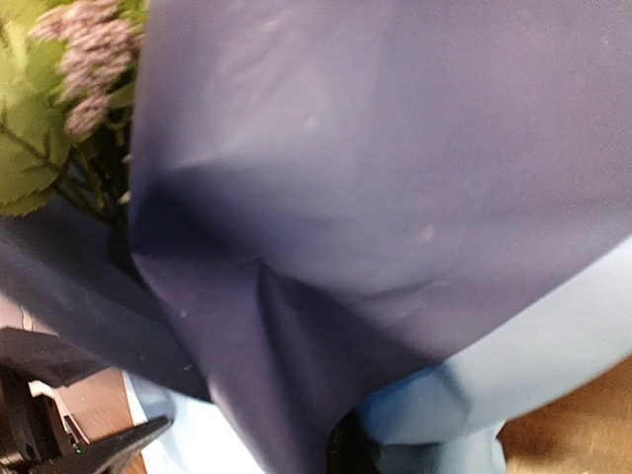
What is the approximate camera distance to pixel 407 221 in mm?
97

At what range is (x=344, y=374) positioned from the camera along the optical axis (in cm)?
9.4

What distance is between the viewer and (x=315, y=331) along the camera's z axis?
10.2 cm

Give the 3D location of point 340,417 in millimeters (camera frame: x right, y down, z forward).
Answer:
(5, 51, 85)

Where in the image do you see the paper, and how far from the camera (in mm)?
(394, 149), 97 mm

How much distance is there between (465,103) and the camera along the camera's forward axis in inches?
3.47

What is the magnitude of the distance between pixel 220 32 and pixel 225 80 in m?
0.018

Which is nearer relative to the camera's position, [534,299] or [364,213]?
[534,299]

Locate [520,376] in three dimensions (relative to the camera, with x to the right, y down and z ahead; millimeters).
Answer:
(59, 42, 81)

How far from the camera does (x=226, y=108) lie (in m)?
0.107

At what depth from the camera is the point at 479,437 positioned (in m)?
0.085

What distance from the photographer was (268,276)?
4.46 inches

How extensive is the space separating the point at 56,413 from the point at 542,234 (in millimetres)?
259

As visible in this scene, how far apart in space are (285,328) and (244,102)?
0.076m

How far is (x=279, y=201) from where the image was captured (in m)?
0.111

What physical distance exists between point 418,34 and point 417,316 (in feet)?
0.287

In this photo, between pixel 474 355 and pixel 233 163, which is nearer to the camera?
pixel 474 355
